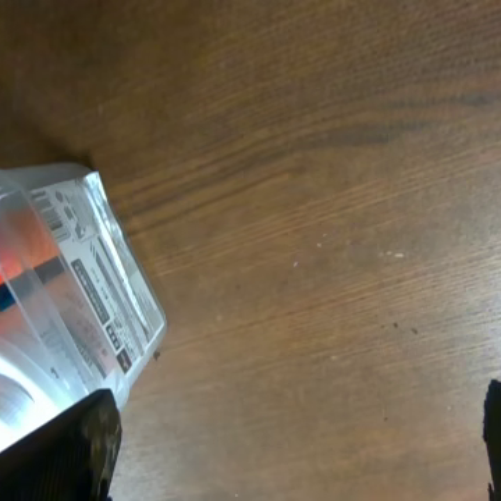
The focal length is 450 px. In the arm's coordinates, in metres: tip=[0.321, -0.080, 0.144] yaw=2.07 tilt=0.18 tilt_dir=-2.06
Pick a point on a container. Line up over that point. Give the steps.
Container: pixel (67, 347)
Where the gripper would land: (314, 234)
Error right in the image ≈ -0.092 m
Error up in the image ≈ -0.025 m
Image right, in the arm's axes = (cos(yaw), sin(yaw)) = (cos(2.07), sin(2.07)) = (-0.479, 0.878)
Image up, in the arm's axes = (-sin(yaw), cos(yaw)) = (-0.878, -0.479)
Move = error right · image right + error up · image up = -0.092 · (-0.479, 0.878) + (-0.025) · (-0.878, -0.479) = (0.066, -0.069) m
Goal = tip + move = (0.321, -0.080) + (0.066, -0.069) = (0.387, -0.149) m
Distance to move = √(0.066² + (-0.069)²) = 0.095 m
Lined up already (within 0.02 m)? 0.095 ≥ 0.02, so no
